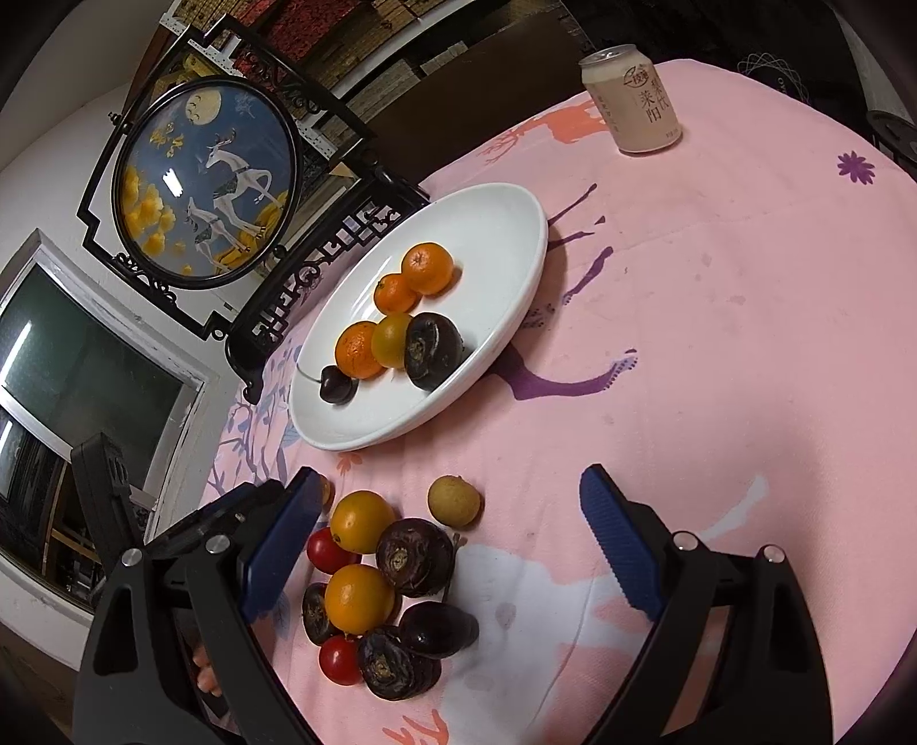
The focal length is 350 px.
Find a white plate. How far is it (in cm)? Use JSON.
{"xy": [499, 241], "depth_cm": 25.6}
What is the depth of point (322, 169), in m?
1.04
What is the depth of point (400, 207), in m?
0.42
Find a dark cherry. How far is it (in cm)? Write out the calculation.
Position in the image: (337, 384)
Endpoints: (321, 377), (352, 398)
Size in the image = sqrt((352 - 321)**2 + (398 - 377)**2) = 37 px
Actual size ~ 3.0 cm
Depth = focal length * actual size / size in the image = 350 * 3.0 / 37 = 28.4 cm
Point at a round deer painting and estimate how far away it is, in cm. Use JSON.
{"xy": [207, 178], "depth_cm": 32.3}
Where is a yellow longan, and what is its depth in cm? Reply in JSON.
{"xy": [454, 500], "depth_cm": 15.2}
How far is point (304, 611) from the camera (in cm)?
16.6
